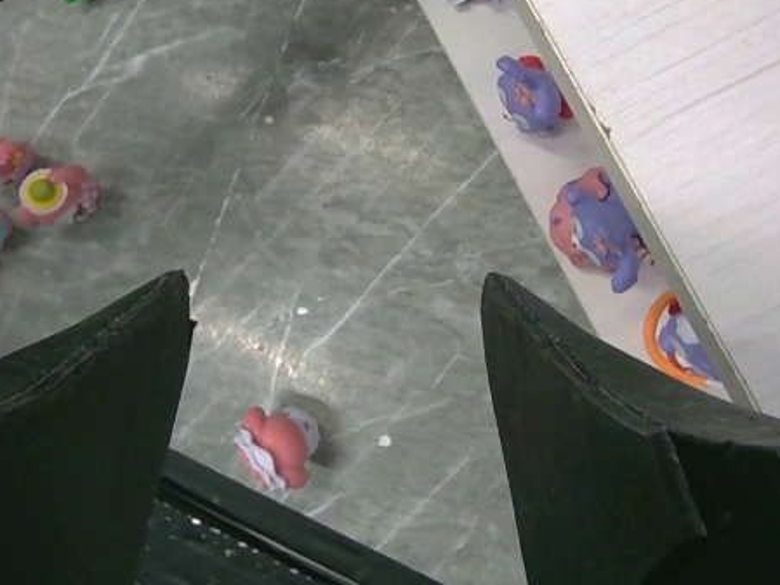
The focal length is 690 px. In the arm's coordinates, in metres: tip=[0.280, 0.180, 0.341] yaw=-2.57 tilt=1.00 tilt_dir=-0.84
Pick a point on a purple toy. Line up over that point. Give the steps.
Purple toy: at (594, 231)
Where the gripper would land: (468, 283)
Gap right in the picture ≈ 0.073 m
Gap up in the picture ≈ 0.025 m
Picture right, in the arm's axes = (cos(yaw), sin(yaw)) = (cos(-2.57), sin(-2.57)) = (-0.841, -0.541)
Picture up, in the arm's axes = (-sin(yaw), cos(yaw)) = (0.541, -0.841)
Move = gap right × picture right + gap up × picture up = 0.073 × (-0.841, -0.541) + 0.025 × (0.541, -0.841) = (-0.048, -0.061) m
Goal = tip + move = (0.280, 0.180) + (-0.048, -0.061) = (0.232, 0.119) m
Distance to move = √((-0.048)² + (-0.061)²) = 0.078 m
Lined up already (within 0.02 m)? 0.078 ≥ 0.02, so no
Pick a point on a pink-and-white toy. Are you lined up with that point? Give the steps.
Pink-and-white toy: at (61, 193)
Where the gripper would land: (468, 283)
Gap right in the picture ≈ -0.281 m
Gap up in the picture ≈ 0.062 m
Picture right, in the arm's axes = (cos(yaw), sin(yaw)) = (cos(-2.57), sin(-2.57)) = (-0.841, -0.541)
Picture up, in the arm's axes = (-sin(yaw), cos(yaw)) = (0.541, -0.841)
Move = gap right × picture right + gap up × picture up = -0.281 × (-0.841, -0.541) + 0.062 × (0.541, -0.841) = (0.270, 0.100) m
Goal = tip + move = (0.280, 0.180) + (0.270, 0.100) = (0.550, 0.280) m
Distance to move = √(0.270² + 0.100²) = 0.288 m
Lined up (within 0.02 m)? 0.288 ≥ 0.02, so no
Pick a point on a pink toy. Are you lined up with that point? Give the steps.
Pink toy: at (278, 443)
Where the gripper would land: (468, 283)
Gap right in the picture ≈ -0.116 m
Gap up in the picture ≈ -0.103 m
Picture right, in the arm's axes = (cos(yaw), sin(yaw)) = (cos(-2.57), sin(-2.57)) = (-0.841, -0.541)
Picture up, in the arm's axes = (-sin(yaw), cos(yaw)) = (0.541, -0.841)
Move = gap right × picture right + gap up × picture up = -0.116 × (-0.841, -0.541) + (-0.103) × (0.541, -0.841) = (0.042, 0.149) m
Goal = tip + move = (0.280, 0.180) + (0.042, 0.149) = (0.322, 0.329) m
Distance to move = √(0.042² + 0.149²) = 0.155 m
Lined up (within 0.02 m)? 0.155 ≥ 0.02, so no
